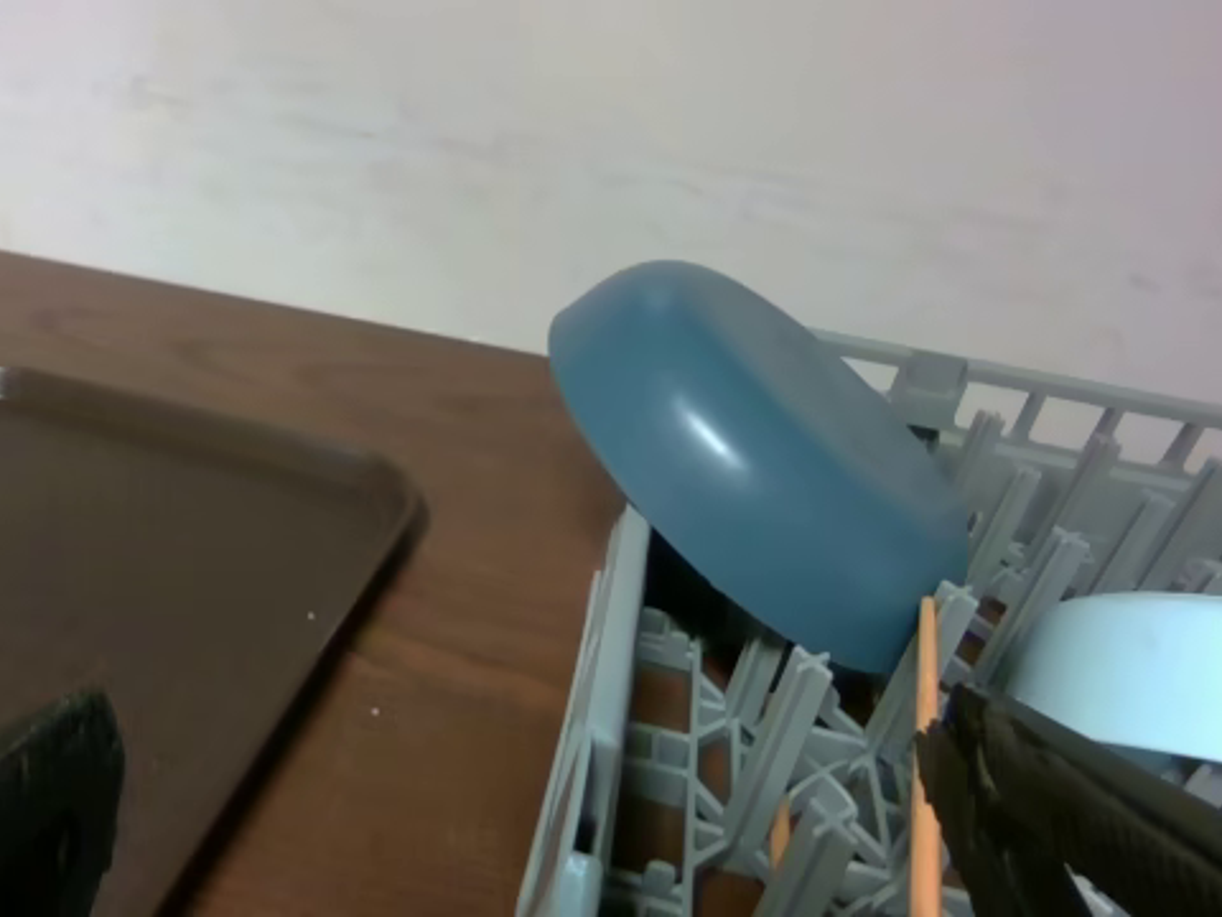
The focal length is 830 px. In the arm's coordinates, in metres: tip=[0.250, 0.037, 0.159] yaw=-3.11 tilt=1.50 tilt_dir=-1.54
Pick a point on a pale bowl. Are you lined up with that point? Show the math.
Pale bowl: pixel (1179, 676)
Going straight down, the gripper lands: below the image
Offset right in the image: about 0.189 m
Offset up in the image: about 0.104 m
Image right, in the arm's axes = (cos(yaw), sin(yaw)) = (cos(-3.11), sin(-3.11)) = (-1.000, -0.032)
Image up, in the arm's axes = (-sin(yaw), cos(yaw)) = (0.032, -1.000)
Move = offset right * image right + offset up * image up = 0.189 * (-1.000, -0.032) + 0.104 * (0.032, -1.000) = (-0.186, -0.110) m
New position = tip + move = (0.250, 0.037) + (-0.186, -0.110) = (0.064, -0.073) m
Length of the move = sqrt((-0.186)^2 + (-0.110)^2) = 0.216 m
Lined up (within 0.02 m)? 0.216 >= 0.02, so no
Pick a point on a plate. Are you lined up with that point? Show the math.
Plate: pixel (749, 472)
Going straight down, the gripper lands: below the image
Offset right in the image: about 0.080 m
Offset up in the image: about 0.166 m
Image right, in the arm's axes = (cos(yaw), sin(yaw)) = (cos(-3.11), sin(-3.11)) = (-1.000, -0.032)
Image up, in the arm's axes = (-sin(yaw), cos(yaw)) = (0.032, -1.000)
Move = offset right * image right + offset up * image up = 0.080 * (-1.000, -0.032) + 0.166 * (0.032, -1.000) = (-0.075, -0.169) m
New position = tip + move = (0.250, 0.037) + (-0.075, -0.169) = (0.175, -0.132) m
Length of the move = sqrt((-0.075)^2 + (-0.169)^2) = 0.185 m
Lined up (within 0.02 m)? 0.185 >= 0.02, so no
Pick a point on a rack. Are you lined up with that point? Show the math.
Rack: pixel (726, 739)
Going straight down, the gripper lands: below the image
Offset right in the image: about 0.095 m
Offset up in the image: about 0.158 m
Image right, in the arm's axes = (cos(yaw), sin(yaw)) = (cos(-3.11), sin(-3.11)) = (-1.000, -0.032)
Image up, in the arm's axes = (-sin(yaw), cos(yaw)) = (0.032, -1.000)
Move = offset right * image right + offset up * image up = 0.095 * (-1.000, -0.032) + 0.158 * (0.032, -1.000) = (-0.090, -0.161) m
New position = tip + move = (0.250, 0.037) + (-0.090, -0.161) = (0.160, -0.124) m
Length of the move = sqrt((-0.090)^2 + (-0.161)^2) = 0.184 m
Lined up (within 0.02 m)? 0.184 >= 0.02, so no
